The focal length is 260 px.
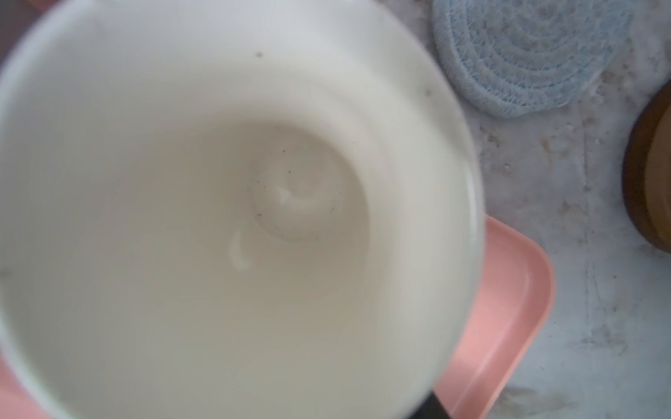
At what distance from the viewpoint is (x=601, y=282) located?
0.550ft

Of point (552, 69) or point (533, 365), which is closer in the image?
point (552, 69)

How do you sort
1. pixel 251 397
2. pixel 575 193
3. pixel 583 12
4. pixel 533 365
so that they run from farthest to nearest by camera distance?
pixel 533 365
pixel 575 193
pixel 583 12
pixel 251 397

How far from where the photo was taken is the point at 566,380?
0.590ft

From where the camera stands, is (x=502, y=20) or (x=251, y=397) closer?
(x=251, y=397)

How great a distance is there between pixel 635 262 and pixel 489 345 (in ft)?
0.34

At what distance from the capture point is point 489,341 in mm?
169

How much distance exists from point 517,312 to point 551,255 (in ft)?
0.13

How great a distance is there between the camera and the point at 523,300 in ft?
0.53

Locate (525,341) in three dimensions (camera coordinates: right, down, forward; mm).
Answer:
(111, 72, 157)

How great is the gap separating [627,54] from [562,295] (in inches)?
5.26

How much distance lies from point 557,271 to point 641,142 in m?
0.08

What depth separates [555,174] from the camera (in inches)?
6.05

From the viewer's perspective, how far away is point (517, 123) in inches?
5.80

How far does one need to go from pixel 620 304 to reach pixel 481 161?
0.13 metres

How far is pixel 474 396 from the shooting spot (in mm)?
170

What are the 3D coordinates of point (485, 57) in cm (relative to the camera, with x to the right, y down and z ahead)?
(7.8, -7.5, 13.5)

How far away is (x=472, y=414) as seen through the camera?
16.8 centimetres

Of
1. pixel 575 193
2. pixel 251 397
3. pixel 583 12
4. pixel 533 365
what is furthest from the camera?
pixel 533 365

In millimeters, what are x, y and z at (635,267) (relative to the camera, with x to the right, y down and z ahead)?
(187, 33, 166)

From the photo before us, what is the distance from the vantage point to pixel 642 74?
144mm

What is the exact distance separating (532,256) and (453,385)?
0.303ft

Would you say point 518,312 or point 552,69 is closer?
point 552,69
